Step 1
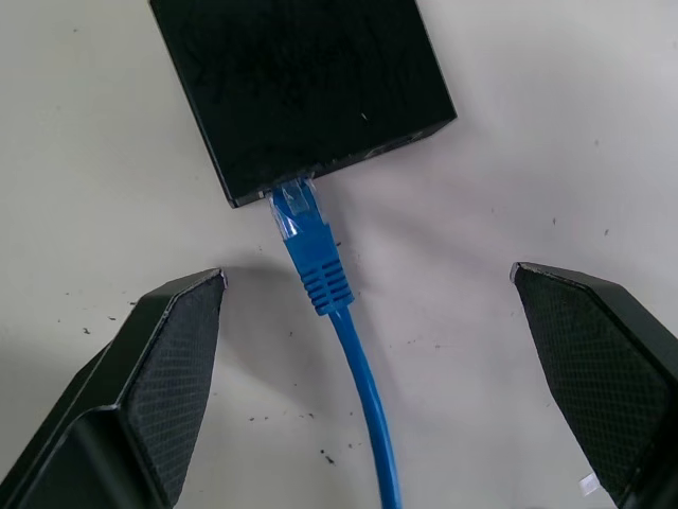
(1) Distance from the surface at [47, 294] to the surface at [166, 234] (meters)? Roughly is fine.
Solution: ~0.03 m
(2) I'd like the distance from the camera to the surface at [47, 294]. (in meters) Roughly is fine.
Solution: ~0.10 m
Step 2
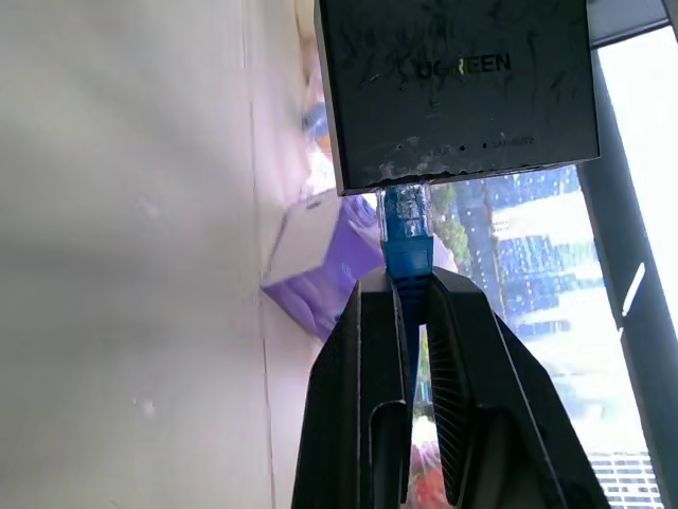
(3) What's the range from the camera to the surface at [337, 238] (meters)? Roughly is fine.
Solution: ~0.30 m
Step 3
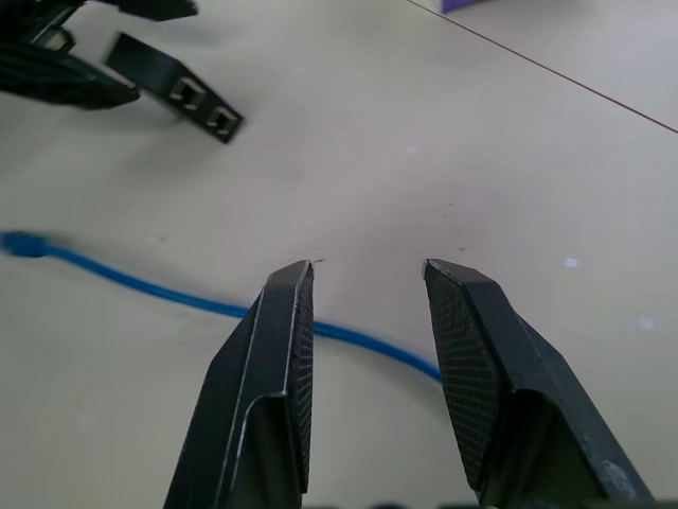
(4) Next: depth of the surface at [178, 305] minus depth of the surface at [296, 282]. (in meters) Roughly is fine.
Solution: ~0.10 m
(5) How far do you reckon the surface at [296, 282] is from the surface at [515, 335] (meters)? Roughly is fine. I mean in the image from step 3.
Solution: ~0.04 m
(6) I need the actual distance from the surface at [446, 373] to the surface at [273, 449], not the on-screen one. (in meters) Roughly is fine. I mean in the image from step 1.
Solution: ~0.05 m
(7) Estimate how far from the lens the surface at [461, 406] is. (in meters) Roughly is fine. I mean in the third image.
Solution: ~0.08 m
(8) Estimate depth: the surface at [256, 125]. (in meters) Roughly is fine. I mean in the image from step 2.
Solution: ~0.36 m
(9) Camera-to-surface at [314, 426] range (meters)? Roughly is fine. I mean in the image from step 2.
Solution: ~0.06 m
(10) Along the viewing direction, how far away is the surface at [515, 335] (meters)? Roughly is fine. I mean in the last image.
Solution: ~0.07 m
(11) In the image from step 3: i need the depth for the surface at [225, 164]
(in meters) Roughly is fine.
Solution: ~0.21 m
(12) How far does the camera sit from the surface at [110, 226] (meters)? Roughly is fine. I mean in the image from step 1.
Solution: ~0.10 m
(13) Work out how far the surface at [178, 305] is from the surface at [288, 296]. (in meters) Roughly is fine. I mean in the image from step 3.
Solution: ~0.12 m
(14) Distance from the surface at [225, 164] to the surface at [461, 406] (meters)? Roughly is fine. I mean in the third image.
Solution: ~0.17 m
